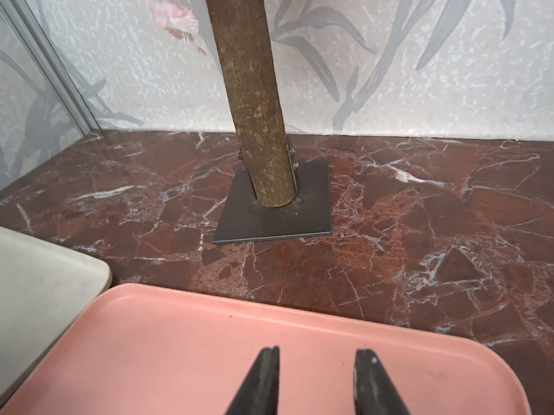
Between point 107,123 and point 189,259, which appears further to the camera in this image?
point 107,123

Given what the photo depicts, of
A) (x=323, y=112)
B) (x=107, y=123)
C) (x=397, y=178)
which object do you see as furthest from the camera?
(x=107, y=123)

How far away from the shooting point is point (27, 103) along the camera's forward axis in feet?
2.12

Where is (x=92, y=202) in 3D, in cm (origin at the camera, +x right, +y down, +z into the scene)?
(-27.5, -0.9, 48.6)

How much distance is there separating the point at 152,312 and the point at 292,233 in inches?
6.24

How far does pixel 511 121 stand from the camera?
40.7cm

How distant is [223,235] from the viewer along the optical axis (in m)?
0.37

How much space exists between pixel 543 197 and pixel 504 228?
76 mm

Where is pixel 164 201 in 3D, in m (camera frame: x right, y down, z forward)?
(-0.160, -0.009, 0.451)

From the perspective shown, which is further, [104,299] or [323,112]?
[323,112]

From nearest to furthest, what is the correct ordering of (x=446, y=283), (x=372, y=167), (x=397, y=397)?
(x=397, y=397) < (x=446, y=283) < (x=372, y=167)

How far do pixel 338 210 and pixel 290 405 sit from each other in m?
0.30

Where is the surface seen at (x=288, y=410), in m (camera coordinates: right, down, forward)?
(0.003, 0.043, 0.069)

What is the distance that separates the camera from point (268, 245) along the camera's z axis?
1.135 feet

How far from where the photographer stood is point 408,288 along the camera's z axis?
0.27 meters

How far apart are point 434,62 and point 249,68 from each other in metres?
0.30

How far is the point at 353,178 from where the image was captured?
40.0 centimetres

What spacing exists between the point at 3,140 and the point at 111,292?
49.7 centimetres

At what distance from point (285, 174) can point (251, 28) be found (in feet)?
0.49

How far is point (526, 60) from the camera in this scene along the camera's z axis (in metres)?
0.36

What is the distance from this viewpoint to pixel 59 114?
699 millimetres

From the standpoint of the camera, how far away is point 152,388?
0.26m

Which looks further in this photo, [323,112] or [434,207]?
[323,112]
